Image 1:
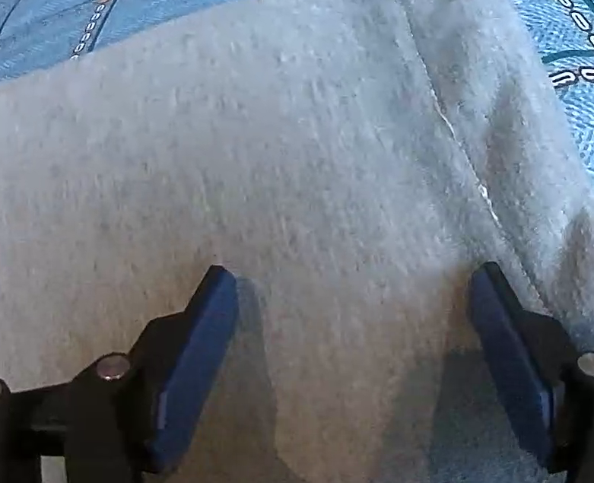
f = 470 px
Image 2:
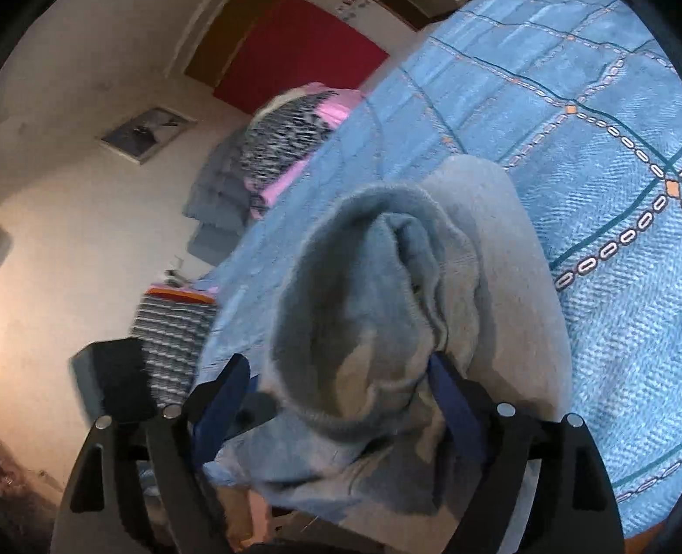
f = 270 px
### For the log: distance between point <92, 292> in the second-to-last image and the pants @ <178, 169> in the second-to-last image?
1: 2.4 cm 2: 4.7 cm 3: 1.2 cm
2

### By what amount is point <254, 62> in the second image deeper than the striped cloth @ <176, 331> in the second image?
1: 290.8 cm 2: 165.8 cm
2

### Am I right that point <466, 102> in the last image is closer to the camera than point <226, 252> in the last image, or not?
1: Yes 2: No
1

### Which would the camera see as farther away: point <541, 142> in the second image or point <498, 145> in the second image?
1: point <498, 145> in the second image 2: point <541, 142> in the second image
1

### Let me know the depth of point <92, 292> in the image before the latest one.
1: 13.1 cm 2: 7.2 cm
1

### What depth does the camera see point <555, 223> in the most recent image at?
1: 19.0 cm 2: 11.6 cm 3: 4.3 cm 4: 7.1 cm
2

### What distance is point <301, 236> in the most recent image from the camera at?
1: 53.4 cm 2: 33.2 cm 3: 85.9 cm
1

